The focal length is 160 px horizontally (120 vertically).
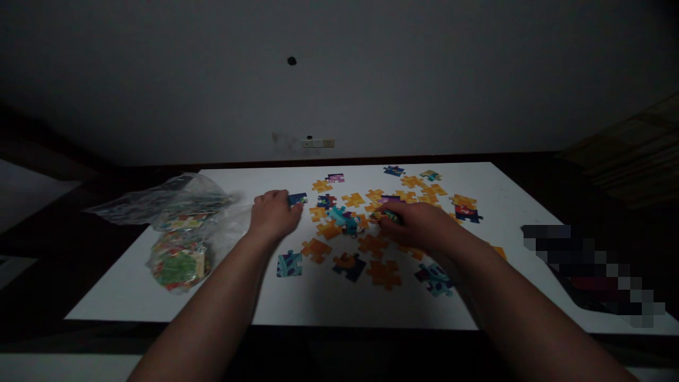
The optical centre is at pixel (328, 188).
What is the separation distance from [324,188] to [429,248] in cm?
27.7

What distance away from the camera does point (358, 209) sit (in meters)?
0.38

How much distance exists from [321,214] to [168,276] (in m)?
0.30

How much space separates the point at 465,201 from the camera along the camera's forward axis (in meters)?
0.38

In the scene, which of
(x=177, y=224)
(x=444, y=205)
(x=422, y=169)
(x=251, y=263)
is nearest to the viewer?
(x=251, y=263)

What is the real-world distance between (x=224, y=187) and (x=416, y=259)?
522 millimetres

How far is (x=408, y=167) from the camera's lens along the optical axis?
0.48 m

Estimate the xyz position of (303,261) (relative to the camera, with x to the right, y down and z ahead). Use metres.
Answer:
(-0.047, 0.180, 0.306)

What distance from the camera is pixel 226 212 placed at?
0.36 meters

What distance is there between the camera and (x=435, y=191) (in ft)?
1.35

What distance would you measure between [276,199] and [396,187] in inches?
11.86

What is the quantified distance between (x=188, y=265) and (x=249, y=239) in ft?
0.40

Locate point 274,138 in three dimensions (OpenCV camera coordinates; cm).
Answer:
(-41.2, -50.4, 124.0)

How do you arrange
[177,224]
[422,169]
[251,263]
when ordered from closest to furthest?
[251,263] → [177,224] → [422,169]

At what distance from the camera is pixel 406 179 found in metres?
0.45

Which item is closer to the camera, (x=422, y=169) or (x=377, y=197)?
(x=377, y=197)

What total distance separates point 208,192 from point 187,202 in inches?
1.80

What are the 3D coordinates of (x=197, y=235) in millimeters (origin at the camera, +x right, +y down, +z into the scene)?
(-257, 120, 320)

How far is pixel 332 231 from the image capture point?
1.134ft

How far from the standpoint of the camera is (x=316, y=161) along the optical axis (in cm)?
144.1

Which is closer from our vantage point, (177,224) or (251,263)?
(251,263)

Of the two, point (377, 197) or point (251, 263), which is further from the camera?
point (377, 197)

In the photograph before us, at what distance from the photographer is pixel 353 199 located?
1.320 ft
